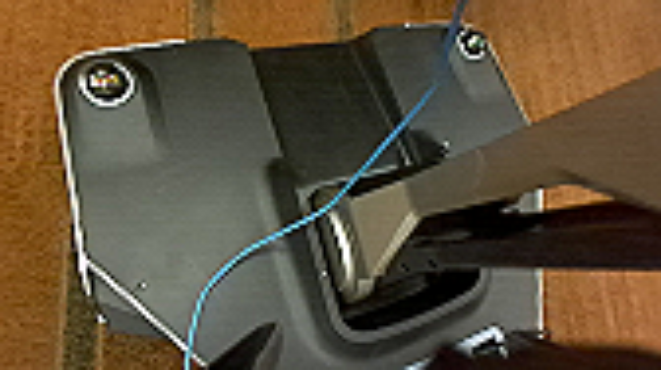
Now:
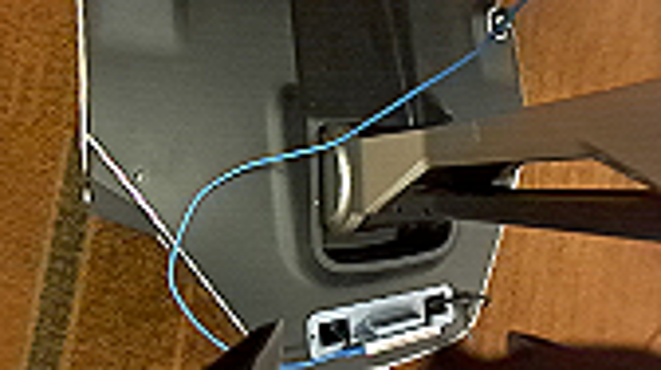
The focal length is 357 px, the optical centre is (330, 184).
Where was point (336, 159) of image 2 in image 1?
[331, 224]
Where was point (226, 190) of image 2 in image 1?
[230, 281]
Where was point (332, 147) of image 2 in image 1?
[324, 214]
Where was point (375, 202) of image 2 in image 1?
[378, 265]
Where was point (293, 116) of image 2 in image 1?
[282, 190]
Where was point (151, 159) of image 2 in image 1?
[150, 268]
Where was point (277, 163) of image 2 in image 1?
[276, 240]
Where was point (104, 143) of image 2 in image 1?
[103, 265]
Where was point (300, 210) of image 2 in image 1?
[309, 283]
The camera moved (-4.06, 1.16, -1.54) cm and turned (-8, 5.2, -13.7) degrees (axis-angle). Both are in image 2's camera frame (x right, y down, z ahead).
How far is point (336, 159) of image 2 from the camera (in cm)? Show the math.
In image 1: (331, 224)
Lens distortion: small
Without the rotation = (331, 224) rotated by (8, -5.2, 13.7) degrees = (295, 170)
Disparity in x = 295 - 336 = -41 px
Pixels from centre = 295 - 330 = -35 px
Depth = (focal length · move right - pixels from centre · move ahead) / disparity = (357 · (-4.06) - (-35) · (-1.54)) / (-41) = (-1449.42 - 53.9) / (-41) = -1503.32 / (-41) = 36.7 cm
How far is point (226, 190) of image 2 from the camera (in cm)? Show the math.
In image 1: (230, 281)
Lens distortion: small
Without the rotation = (230, 281) rotated by (8, -5.2, 13.7) degrees = (182, 202)
Disparity in x = 182 - 226 = -44 px
Pixels from centre = 182 - 330 = -148 px
Depth = (focal length · move right - pixels from centre · move ahead) / disparity = (357 · (-4.06) - (-148) · (-1.54)) / (-44) = (-1449.42 - 227.92) / (-44) = -1677.34 / (-44) = 38.1 cm
